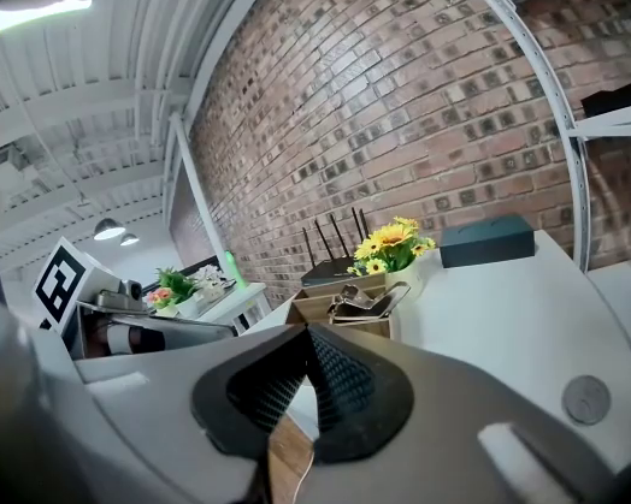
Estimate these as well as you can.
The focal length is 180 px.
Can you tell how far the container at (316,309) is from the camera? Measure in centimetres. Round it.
35 cm

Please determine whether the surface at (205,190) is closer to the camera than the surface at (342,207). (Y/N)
N

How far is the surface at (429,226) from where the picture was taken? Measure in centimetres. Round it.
55 cm

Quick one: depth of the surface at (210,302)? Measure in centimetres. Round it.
90 cm

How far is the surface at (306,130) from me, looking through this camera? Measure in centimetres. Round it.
69 cm

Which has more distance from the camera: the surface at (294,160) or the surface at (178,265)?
the surface at (178,265)

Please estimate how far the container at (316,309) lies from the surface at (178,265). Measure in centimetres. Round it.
457 cm

